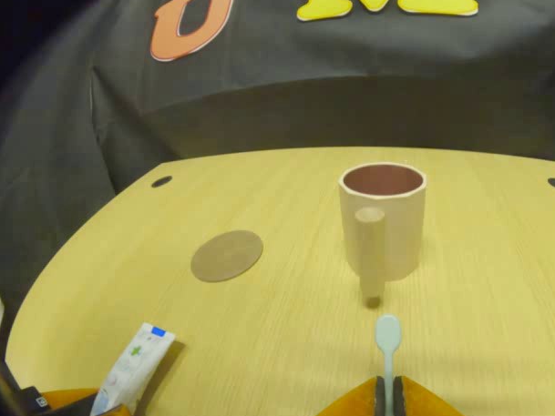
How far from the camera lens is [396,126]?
1.782 ft

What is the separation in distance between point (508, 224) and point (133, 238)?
1.796ft

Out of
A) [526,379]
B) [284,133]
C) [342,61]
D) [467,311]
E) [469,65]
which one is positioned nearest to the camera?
[526,379]

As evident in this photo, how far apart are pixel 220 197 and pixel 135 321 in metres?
0.269

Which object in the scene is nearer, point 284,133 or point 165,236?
point 165,236

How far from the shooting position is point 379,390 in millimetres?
108

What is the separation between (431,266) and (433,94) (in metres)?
0.406

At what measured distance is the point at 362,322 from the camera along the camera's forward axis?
214mm

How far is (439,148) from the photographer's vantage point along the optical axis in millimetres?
531

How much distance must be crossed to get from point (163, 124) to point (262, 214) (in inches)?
21.67

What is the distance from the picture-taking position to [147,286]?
1.093 feet

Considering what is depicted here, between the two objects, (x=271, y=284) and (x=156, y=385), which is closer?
(x=156, y=385)

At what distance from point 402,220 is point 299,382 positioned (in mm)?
161

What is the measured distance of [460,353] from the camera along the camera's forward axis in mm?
160

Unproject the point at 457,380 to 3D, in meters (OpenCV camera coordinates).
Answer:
(0.115, 0.131, 0.141)

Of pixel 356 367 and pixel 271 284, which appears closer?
pixel 356 367

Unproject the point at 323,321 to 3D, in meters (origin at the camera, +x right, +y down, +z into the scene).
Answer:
(0.035, 0.103, 0.225)

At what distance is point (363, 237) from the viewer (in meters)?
0.195

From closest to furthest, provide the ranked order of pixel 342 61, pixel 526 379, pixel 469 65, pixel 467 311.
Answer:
pixel 526 379 → pixel 467 311 → pixel 469 65 → pixel 342 61

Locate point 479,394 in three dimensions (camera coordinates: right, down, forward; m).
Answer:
(0.125, 0.137, 0.125)

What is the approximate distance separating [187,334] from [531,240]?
38.3cm

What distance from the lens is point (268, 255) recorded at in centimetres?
32.3

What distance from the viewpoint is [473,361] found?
0.492ft
